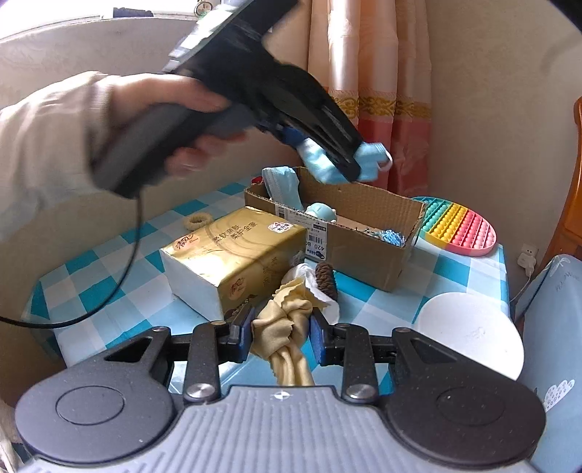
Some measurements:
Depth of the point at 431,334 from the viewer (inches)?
6.3
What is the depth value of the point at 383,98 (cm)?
56.1
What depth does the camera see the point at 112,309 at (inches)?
10.4
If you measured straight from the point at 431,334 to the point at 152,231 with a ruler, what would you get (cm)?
41.6
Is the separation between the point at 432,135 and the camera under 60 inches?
Yes.
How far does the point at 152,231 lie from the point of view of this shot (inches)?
16.2
